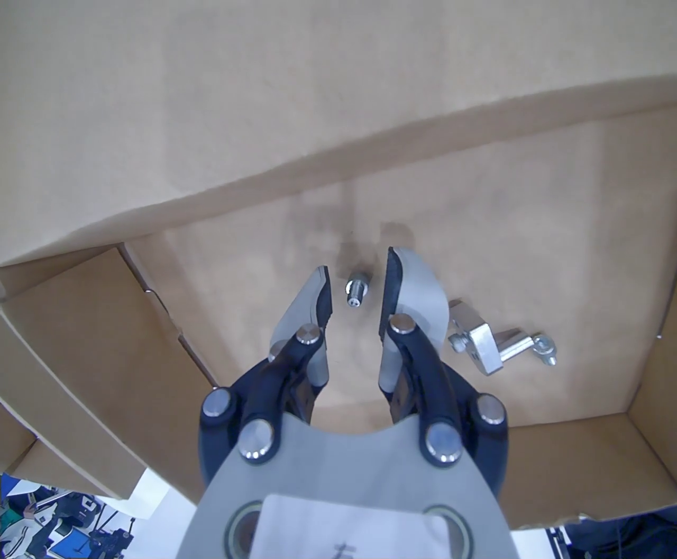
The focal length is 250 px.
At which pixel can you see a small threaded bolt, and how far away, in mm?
(356, 292), 132 mm

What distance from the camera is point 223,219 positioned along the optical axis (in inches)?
5.17

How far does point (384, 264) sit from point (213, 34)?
108 millimetres

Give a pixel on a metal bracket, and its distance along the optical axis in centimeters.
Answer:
(484,344), 12.4 centimeters

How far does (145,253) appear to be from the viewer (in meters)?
0.145

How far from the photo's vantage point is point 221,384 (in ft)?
0.626

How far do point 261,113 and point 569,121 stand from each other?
0.109 meters

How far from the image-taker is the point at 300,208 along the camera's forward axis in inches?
4.91

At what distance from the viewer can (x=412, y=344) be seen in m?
0.081

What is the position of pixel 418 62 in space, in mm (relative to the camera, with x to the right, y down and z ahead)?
(13, -38, 45)

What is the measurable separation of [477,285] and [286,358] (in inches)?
4.14

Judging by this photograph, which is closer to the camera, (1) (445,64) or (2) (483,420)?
(1) (445,64)

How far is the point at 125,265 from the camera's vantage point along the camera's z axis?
0.141 m

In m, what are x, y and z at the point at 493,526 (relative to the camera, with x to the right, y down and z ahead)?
(0.027, 0.050, 0.045)

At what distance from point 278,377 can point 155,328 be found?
0.134 metres

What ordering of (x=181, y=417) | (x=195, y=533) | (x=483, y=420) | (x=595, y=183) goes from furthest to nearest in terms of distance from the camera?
(x=181, y=417) > (x=595, y=183) > (x=483, y=420) > (x=195, y=533)

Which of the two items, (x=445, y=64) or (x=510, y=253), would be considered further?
(x=510, y=253)

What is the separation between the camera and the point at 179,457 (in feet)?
0.497

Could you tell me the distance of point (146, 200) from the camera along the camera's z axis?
0.061 metres
